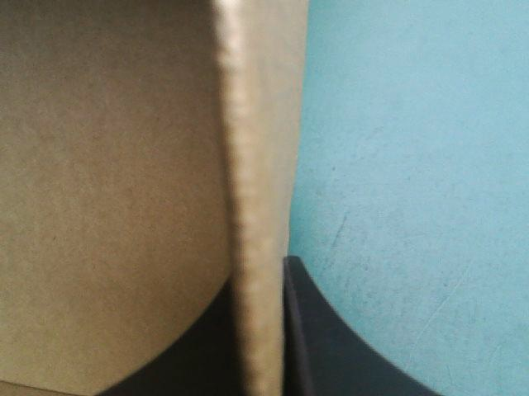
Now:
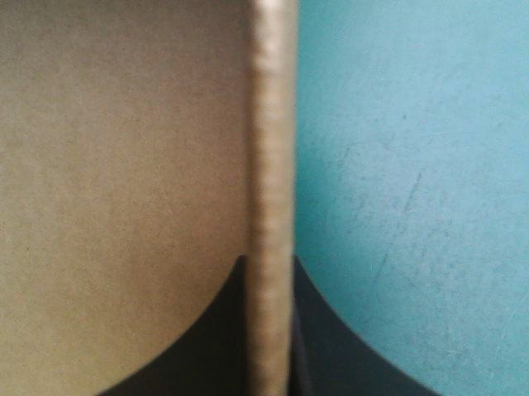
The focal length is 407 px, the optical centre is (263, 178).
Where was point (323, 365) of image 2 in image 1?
on the gripper
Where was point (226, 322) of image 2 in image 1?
on the gripper
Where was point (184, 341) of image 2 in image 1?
on the gripper
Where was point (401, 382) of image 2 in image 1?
on the gripper
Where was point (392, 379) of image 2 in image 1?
on the gripper
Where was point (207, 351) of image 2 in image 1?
on the gripper
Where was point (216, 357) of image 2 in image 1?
on the gripper
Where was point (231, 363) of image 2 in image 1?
on the gripper
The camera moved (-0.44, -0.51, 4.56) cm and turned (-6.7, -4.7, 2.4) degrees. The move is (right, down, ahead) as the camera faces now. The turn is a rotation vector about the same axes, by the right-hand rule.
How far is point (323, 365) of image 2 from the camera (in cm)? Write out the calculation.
In image 1: it moves with the camera, so can't triangulate
Depth by eye ≈ 6.8 cm
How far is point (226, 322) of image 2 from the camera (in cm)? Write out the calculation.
In image 1: it moves with the camera, so can't triangulate
Depth by eye ≈ 8.2 cm
